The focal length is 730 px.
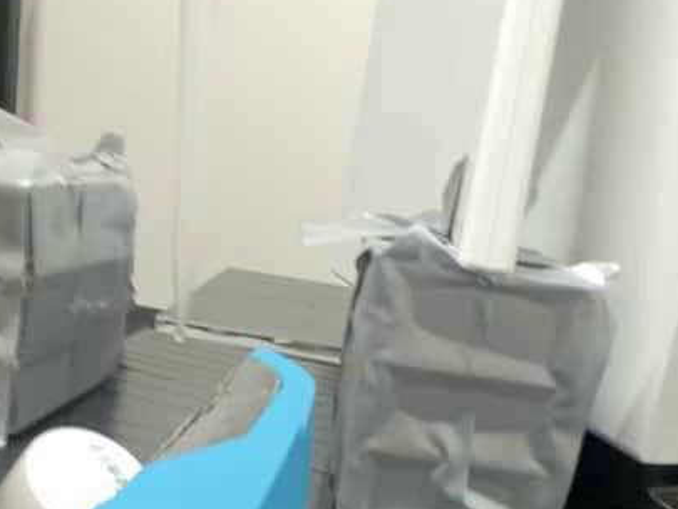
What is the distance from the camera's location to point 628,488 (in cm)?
31.3

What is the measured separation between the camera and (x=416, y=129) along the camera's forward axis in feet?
1.530

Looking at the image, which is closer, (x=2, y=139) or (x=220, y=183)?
(x=2, y=139)

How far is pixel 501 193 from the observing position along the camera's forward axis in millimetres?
265

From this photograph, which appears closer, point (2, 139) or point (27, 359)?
point (27, 359)

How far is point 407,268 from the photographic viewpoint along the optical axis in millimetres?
267

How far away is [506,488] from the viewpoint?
0.281 metres

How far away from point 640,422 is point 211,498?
252mm

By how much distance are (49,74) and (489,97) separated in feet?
3.363

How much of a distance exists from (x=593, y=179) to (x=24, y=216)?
0.797 feet

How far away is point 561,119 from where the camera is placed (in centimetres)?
35.2

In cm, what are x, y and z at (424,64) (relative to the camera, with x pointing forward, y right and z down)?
(46.5, 5.3, -11.8)

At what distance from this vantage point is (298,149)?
108.2 centimetres

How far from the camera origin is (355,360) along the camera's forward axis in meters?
0.275

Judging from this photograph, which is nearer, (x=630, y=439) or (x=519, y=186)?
(x=519, y=186)

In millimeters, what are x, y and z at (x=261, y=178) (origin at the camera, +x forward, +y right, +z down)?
(1097, -116, -114)

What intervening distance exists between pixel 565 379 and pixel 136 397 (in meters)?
0.223

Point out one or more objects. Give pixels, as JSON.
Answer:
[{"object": "round white cap", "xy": [54, 478]}]
